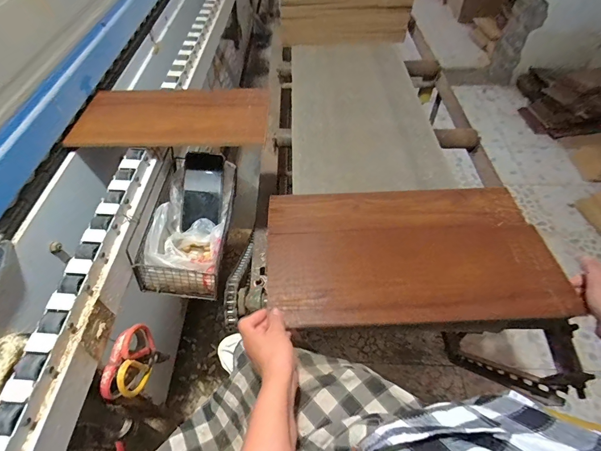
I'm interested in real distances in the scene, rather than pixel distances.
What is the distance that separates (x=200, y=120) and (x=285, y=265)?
304 millimetres

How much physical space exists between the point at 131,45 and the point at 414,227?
0.79 metres

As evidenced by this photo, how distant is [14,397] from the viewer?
0.33 meters

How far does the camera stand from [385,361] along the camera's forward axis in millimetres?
1314

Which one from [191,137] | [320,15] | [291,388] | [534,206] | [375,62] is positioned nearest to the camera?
[291,388]

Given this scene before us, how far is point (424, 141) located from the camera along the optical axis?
97.7 cm

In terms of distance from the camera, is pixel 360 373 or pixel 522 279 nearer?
pixel 360 373

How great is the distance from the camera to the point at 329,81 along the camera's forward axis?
1.12m

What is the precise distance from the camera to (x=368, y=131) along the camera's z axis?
984mm

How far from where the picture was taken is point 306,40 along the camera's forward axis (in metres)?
1.65

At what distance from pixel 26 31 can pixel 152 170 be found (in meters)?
0.31

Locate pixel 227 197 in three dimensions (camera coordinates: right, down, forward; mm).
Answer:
(-147, -57, 665)

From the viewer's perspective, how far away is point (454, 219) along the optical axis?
659 mm

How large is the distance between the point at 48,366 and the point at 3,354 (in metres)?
0.14

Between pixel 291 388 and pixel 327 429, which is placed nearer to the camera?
pixel 291 388

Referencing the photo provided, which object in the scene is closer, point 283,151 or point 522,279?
point 522,279

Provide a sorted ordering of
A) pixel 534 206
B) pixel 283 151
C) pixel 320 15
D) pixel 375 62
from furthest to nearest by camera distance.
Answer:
pixel 534 206
pixel 320 15
pixel 375 62
pixel 283 151

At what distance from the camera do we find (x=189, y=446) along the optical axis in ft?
1.80

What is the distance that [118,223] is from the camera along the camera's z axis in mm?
489

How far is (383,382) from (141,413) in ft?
3.10

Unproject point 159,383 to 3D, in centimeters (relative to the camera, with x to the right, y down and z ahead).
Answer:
(-41.2, 45.9, 95.9)

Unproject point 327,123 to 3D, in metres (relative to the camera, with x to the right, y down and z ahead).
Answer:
(0.074, -0.297, 0.986)

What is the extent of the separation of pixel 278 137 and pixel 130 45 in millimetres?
441
